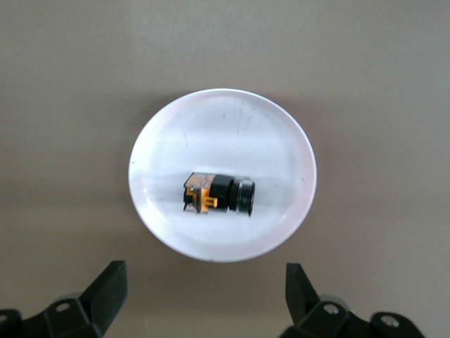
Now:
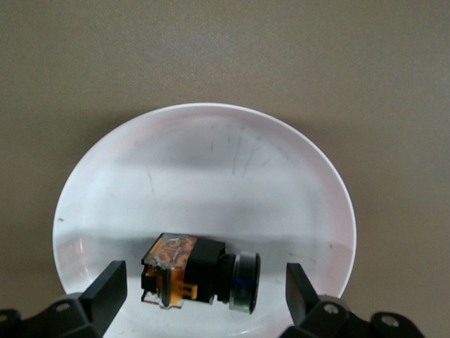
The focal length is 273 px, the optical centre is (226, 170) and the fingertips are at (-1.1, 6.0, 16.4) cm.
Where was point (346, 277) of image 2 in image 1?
[311, 197]
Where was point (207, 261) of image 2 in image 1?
[223, 185]
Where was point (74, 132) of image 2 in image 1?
[136, 108]
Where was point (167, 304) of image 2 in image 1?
[199, 211]
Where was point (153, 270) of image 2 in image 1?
[190, 189]
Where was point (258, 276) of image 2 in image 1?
[253, 195]
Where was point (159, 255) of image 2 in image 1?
[193, 182]
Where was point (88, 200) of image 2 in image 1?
[148, 151]
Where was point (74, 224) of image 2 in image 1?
[140, 166]
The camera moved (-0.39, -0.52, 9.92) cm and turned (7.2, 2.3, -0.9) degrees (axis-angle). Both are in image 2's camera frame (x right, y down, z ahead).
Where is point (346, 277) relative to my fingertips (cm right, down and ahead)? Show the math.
Same point in image 1: (311, 197)
Lens distortion: small
With the camera's turn undone = (311, 197) rotated by (-7.2, -2.3, 0.9) degrees = (300, 233)
Disparity in x = 300 - 346 = -46 px
Pixels from centre = 300 - 226 = 74 px
Depth = (focal length * move right - pixels from centre * move ahead) / disparity = (273 * (-0.39) - 74 * 9.92) / (-46) = (-106.47 - 734.08) / (-46) = -840.55 / (-46) = 18.3 cm
Right of the camera = (x - centre x) * depth / focal length = (346 - 226) * 18.3 / 273 = 8.0 cm
Down from the camera = (y - centre y) * depth / focal length = (277 - 170) * 18.3 / 273 = 7.2 cm
From the fingertips = (right, down, depth) - fingertips = (8.0, 7.2, 18.3) - (-1.1, 6.0, 16.4) = (9.1, 1.2, 1.9) cm
Is that point where the fingertips would close? no
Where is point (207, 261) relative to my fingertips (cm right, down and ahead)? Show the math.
Same point in image 1: (223, 185)
Lens distortion: small
With the camera's turn undone = (223, 185) rotated by (-7.2, -2.3, 0.9) degrees = (211, 220)
Disparity in y = 220 - 261 = -41 px
Pixels from centre = 220 - 170 = 50 px
Depth = (focal length * move down - pixels from centre * move ahead) / disparity = (273 * (-0.52) - 50 * 9.92) / (-41) = (-141.96 - 496) / (-41) = -637.96 / (-41) = 15.6 cm
Right of the camera = (x - centre x) * depth / focal length = (207 - 226) * 15.6 / 273 = -1.1 cm
Down from the camera = (y - centre y) * depth / focal length = (261 - 170) * 15.6 / 273 = 5.2 cm
From the fingertips = (right, down, depth) - fingertips = (-1.1, 5.2, 15.6) - (-1.1, 6.0, 16.4) = (0.0, -0.8, -0.8) cm
Is that point where the fingertips would close? yes
